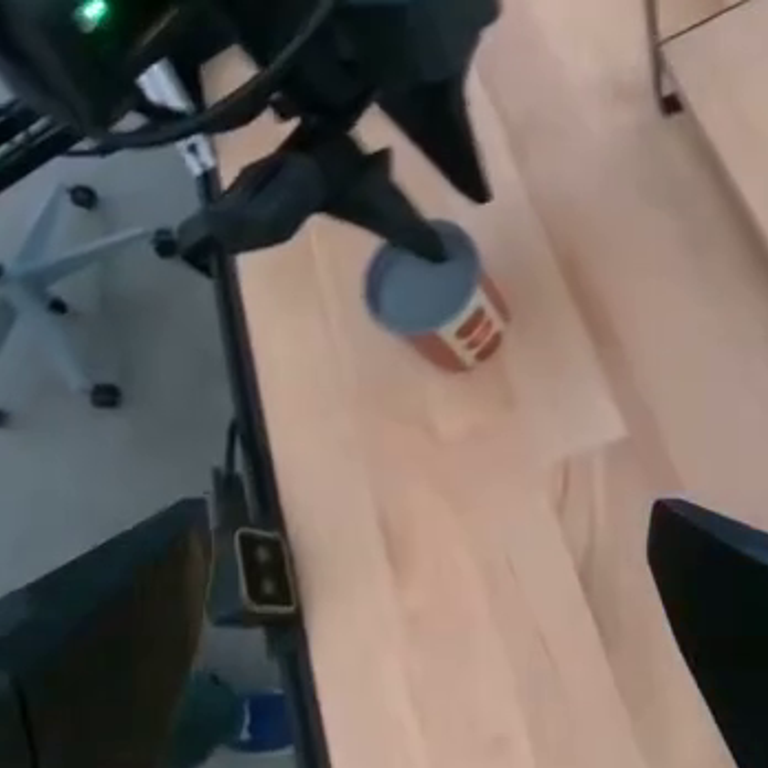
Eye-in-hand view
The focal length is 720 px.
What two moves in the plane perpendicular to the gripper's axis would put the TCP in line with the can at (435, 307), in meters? It's 0.020m right and 0.025m down in the gripper's frame.
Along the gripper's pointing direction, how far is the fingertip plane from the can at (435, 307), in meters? The can at (435, 307) is 0.252m ahead.
